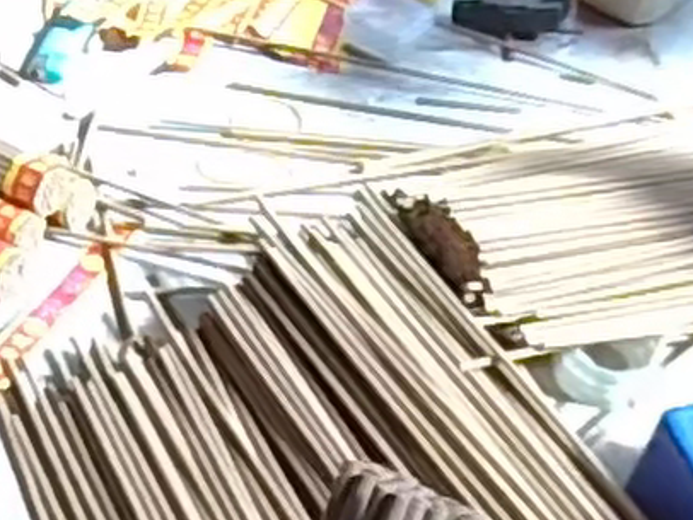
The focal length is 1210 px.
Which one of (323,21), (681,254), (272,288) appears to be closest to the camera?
(272,288)

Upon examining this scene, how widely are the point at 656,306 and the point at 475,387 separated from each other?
0.362 ft

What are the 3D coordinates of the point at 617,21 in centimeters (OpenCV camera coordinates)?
(17.4, -15.5, 78.9)

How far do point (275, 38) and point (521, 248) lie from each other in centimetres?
24.0

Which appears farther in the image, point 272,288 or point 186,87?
point 186,87

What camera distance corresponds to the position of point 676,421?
0.49 metres

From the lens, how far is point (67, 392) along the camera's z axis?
52.2 cm

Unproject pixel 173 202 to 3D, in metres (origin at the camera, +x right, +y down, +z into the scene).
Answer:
(-0.090, -0.030, 0.624)

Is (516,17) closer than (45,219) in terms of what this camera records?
No

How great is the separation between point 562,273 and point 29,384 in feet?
0.81

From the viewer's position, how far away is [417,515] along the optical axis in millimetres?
228

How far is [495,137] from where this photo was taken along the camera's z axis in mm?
689

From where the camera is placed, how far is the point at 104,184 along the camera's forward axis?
0.62m

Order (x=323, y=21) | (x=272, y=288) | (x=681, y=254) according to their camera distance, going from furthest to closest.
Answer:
(x=323, y=21) > (x=681, y=254) > (x=272, y=288)

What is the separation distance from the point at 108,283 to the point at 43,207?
0.05 m

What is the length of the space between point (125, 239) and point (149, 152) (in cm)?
6.8

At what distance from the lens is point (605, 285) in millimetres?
572

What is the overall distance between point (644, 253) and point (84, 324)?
265 millimetres

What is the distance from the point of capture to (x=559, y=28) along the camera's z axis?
770 millimetres

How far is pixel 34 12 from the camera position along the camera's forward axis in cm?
73.5

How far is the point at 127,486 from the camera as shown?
491mm

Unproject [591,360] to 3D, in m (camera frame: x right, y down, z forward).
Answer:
(0.109, 0.044, 0.559)

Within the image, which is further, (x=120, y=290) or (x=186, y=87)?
(x=186, y=87)
